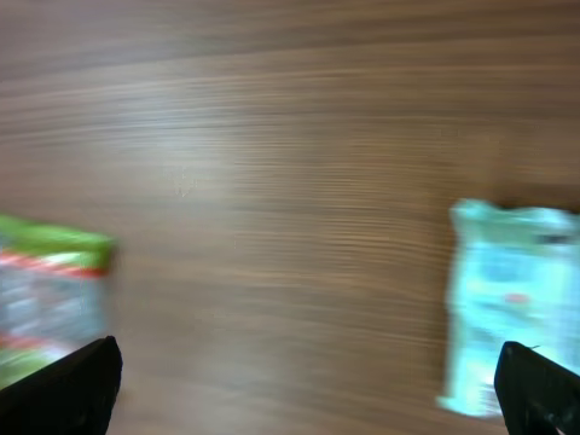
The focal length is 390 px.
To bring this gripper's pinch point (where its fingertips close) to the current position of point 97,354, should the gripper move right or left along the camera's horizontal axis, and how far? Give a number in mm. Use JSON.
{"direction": "left", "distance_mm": 46}

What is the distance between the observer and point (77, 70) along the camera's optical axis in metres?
0.290

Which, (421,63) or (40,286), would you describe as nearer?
(421,63)

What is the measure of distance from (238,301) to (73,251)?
5.29 inches

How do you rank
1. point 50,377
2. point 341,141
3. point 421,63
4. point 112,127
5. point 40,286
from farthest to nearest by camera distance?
point 40,286, point 112,127, point 341,141, point 421,63, point 50,377

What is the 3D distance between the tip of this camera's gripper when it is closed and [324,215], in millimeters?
154

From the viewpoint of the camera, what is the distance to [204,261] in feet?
0.913

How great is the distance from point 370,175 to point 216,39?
5.13 inches

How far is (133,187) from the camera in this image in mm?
289

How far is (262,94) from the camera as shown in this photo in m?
0.245

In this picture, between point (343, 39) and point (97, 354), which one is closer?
point (97, 354)

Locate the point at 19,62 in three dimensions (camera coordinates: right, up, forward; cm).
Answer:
(-20.7, 11.9, 30.7)

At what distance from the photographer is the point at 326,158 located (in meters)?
0.237

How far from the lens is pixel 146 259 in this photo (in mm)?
295

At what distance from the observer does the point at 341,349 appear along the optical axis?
25.4 cm

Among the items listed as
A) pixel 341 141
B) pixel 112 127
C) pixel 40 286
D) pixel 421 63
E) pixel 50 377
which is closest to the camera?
pixel 50 377

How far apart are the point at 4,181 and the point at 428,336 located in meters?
0.351

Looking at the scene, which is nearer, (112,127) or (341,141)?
(341,141)

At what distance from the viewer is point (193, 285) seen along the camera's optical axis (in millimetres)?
285

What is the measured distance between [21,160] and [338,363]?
294 mm

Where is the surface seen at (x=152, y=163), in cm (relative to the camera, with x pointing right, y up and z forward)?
(-9.6, 3.8, 28.0)

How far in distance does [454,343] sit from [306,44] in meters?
0.198

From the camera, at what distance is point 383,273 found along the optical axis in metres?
0.236

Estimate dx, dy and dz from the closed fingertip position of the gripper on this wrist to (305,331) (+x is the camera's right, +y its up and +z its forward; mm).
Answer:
(6, -41, 166)

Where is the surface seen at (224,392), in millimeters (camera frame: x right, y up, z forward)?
(-48, -129, 291)

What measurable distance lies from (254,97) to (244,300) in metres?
0.135

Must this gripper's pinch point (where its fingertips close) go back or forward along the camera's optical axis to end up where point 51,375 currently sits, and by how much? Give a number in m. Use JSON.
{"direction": "back", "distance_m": 0.021}
